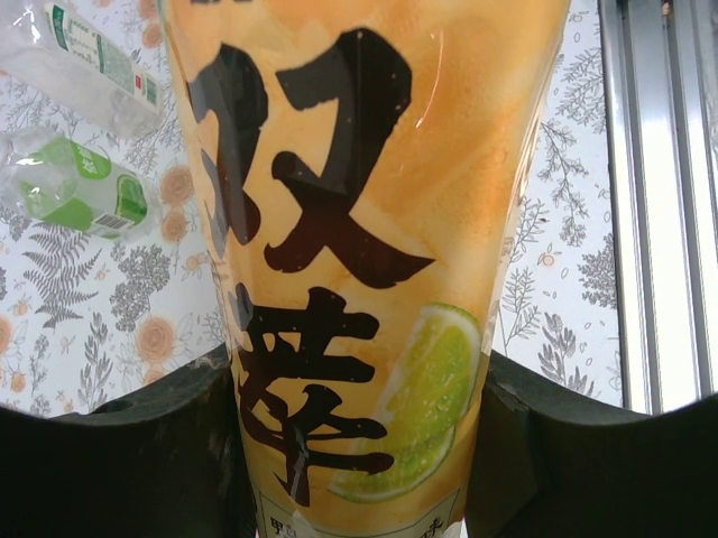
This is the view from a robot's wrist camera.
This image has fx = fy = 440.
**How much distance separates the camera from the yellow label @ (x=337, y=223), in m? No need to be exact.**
That's 0.06 m.

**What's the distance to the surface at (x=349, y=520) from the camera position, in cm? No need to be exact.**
Looks like 9 cm.

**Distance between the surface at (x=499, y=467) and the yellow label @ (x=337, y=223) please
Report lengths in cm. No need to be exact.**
Around 6 cm, point to point.

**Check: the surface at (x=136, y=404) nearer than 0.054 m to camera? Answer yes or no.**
no

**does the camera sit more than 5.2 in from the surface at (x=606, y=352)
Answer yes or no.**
yes

